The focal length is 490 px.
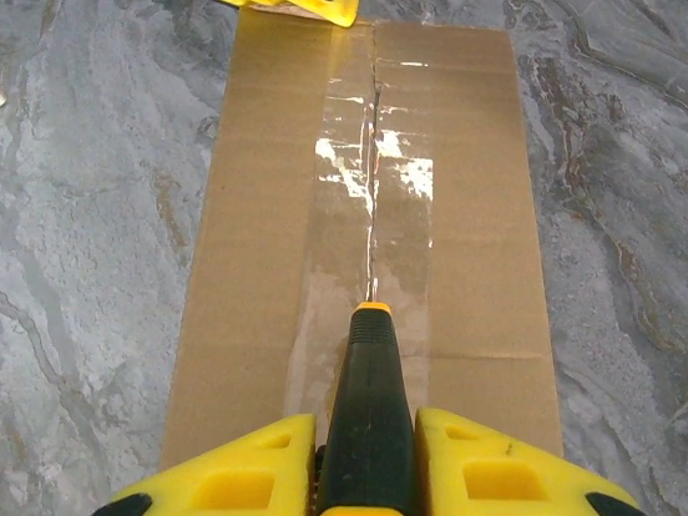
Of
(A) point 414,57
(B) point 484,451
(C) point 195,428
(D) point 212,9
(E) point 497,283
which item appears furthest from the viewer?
(D) point 212,9

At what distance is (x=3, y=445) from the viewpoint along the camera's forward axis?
12.09 inches

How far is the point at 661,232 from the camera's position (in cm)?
37.7

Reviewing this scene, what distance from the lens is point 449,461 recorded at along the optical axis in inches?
2.69

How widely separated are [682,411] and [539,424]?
0.242 metres

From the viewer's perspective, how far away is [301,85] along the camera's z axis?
8.34 inches

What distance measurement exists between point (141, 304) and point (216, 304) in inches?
7.74

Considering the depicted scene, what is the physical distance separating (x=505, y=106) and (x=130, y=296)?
27.4cm

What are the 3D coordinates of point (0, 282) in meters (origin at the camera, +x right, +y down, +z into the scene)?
(-0.240, 0.017, 0.345)

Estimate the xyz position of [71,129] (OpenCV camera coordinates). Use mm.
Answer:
(-217, -103, 393)

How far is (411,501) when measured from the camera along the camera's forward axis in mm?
64

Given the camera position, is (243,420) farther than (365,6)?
No

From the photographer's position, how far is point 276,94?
0.210 m

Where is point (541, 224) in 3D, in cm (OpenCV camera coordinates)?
(15.5, -2.6, 37.6)

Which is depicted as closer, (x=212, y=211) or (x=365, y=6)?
(x=212, y=211)

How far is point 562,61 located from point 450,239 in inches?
13.72

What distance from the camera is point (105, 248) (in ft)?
1.172

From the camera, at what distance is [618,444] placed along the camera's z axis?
317mm

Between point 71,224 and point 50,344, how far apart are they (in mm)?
89

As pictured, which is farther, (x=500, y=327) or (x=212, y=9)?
(x=212, y=9)

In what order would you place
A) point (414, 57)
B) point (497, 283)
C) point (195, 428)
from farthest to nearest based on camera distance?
point (414, 57) → point (497, 283) → point (195, 428)

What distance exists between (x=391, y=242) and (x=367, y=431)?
11.3cm

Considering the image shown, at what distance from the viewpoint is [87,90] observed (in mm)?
408
